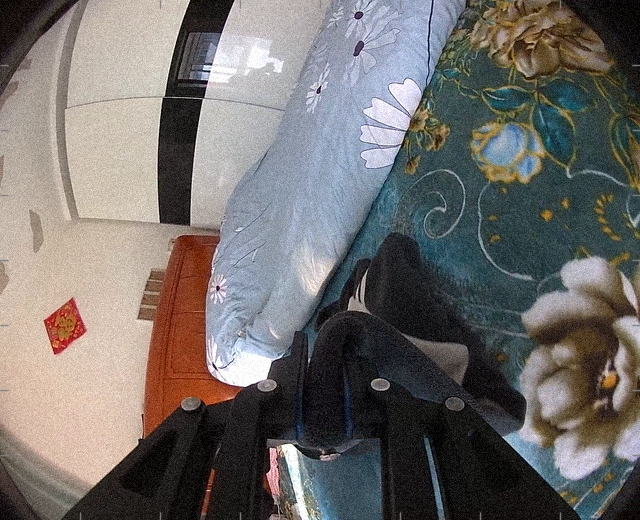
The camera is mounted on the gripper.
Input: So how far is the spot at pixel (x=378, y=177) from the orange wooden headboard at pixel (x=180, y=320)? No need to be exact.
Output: roughly 1284 millimetres
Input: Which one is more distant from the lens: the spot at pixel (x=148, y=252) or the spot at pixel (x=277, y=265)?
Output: the spot at pixel (x=148, y=252)
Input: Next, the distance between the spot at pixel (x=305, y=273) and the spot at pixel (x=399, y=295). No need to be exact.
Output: roughly 336 millimetres
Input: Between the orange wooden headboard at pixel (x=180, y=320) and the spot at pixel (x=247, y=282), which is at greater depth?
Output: the orange wooden headboard at pixel (x=180, y=320)
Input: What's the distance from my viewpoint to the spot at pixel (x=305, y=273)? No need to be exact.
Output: roughly 530 millimetres
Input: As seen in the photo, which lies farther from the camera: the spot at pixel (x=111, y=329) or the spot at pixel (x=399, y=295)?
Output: the spot at pixel (x=111, y=329)
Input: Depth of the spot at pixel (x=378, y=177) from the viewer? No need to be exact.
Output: roughly 336 millimetres
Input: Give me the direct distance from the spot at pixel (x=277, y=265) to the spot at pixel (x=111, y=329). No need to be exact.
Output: roughly 1252 millimetres
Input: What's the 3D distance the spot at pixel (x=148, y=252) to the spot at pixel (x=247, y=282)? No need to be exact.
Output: roughly 1216 millimetres
